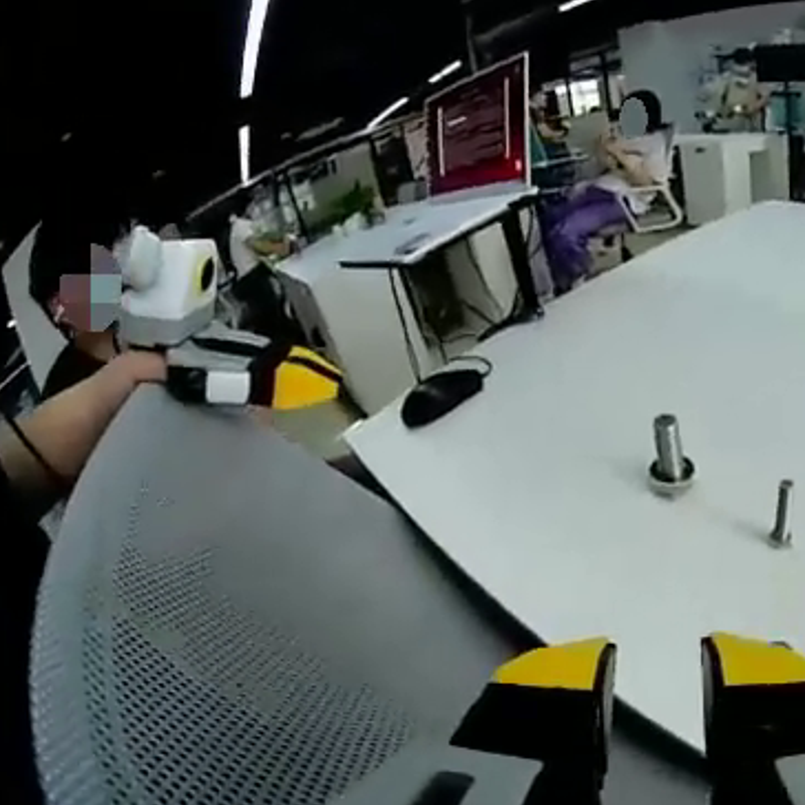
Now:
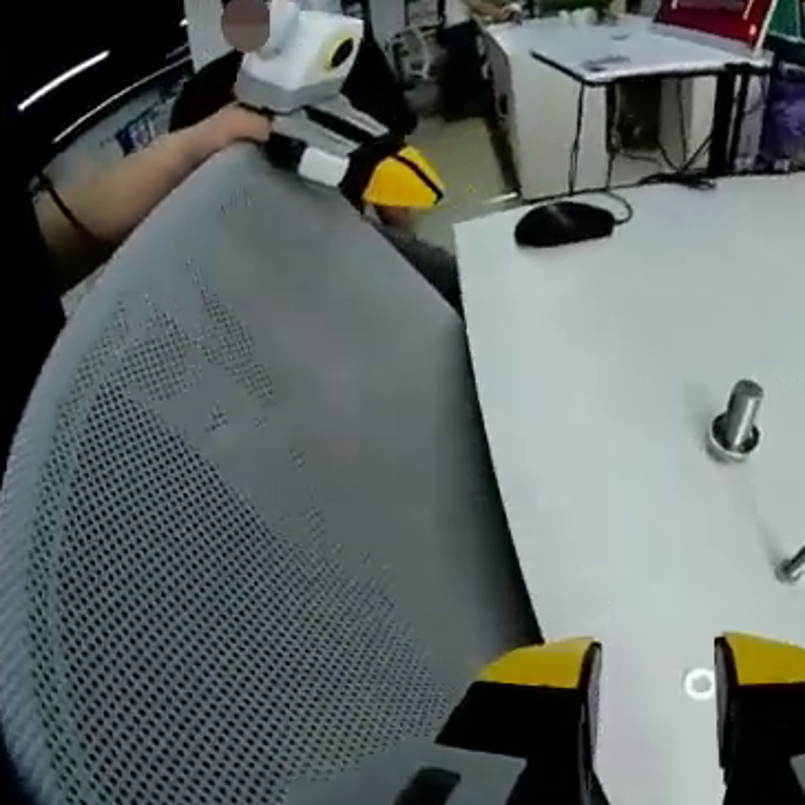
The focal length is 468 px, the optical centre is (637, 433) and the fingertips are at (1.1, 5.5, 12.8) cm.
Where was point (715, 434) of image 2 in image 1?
[655, 477]
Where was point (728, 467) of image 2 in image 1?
[680, 497]
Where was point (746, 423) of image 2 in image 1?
[676, 455]
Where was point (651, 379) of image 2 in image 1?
[580, 468]
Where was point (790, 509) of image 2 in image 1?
[752, 497]
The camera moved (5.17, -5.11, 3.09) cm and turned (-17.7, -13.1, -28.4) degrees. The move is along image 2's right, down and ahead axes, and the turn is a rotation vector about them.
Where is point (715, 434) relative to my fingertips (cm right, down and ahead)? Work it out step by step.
Match in image 1: (655, 477)
Lens distortion: small
Corrected for the turn = (655, 477) rotated by (17.7, 13.1, 28.4) degrees = (774, 366)
Parallax in y = 366 − 434 = -68 px
Pixels from centre = 366 − 433 = -67 px
Depth = (focal length × move down − pixels from centre × move ahead) ÷ parallax = (468 × (-5.11) − (-67) × 3.09) ÷ (-68) = (-2391.48 − (-207.03)) ÷ (-68) = -2184.45 ÷ (-68) = 32.1 cm
Right of the camera = (x − centre x) × depth ÷ focal length = (715 − 637) × 32.1 ÷ 468 = 5.4 cm
Down from the camera = (y − centre y) × depth ÷ focal length = (434 − 433) × 32.1 ÷ 468 = 0.1 cm
From the fingertips = (right, down, depth) − fingertips = (5.4, 0.1, 32.1) − (1.1, 5.5, 12.8) = (4.3, -5.4, 19.3) cm
If I closed now, would that point be between the fingertips? no
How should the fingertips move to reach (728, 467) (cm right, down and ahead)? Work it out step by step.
Match in image 1: (680, 497)
Lens distortion: small
Corrected for the turn = (680, 497) rotated by (17.7, 13.1, 28.4) degrees = (787, 397)
Parallax in y = 397 − 467 = -70 px
Pixels from centre = 397 − 433 = -36 px
Depth = (focal length × move down − pixels from centre × move ahead) ÷ parallax = (468 × (-5.11) − (-36) × 3.09) ÷ (-70) = (-2391.48 − (-111.24)) ÷ (-70) = -2280.24 ÷ (-70) = 32.6 cm
Right of the camera = (x − centre x) × depth ÷ focal length = (728 − 637) × 32.6 ÷ 468 = 6.3 cm
Down from the camera = (y − centre y) × depth ÷ focal length = (467 − 433) × 32.6 ÷ 468 = 2.4 cm
From the fingertips = (right, down, depth) − fingertips = (6.3, 2.4, 32.6) − (1.1, 5.5, 12.8) = (5.2, -3.1, 19.8) cm
If I closed now, would that point be between the fingertips? no
